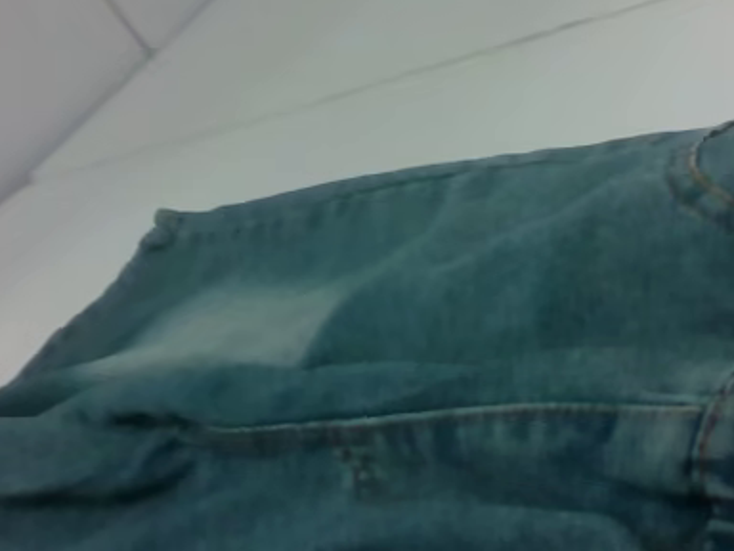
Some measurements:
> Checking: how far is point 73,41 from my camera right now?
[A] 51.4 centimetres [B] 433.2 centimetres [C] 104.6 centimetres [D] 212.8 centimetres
C
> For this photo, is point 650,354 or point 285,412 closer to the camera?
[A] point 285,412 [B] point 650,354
B
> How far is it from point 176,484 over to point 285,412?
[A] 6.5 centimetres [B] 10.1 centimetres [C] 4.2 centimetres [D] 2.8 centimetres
A
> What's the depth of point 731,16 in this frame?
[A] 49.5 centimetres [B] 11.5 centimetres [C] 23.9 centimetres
A
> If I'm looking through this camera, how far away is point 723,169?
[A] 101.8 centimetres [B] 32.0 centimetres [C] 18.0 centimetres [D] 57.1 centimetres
B
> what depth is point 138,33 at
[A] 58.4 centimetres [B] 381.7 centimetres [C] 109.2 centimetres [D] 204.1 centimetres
C
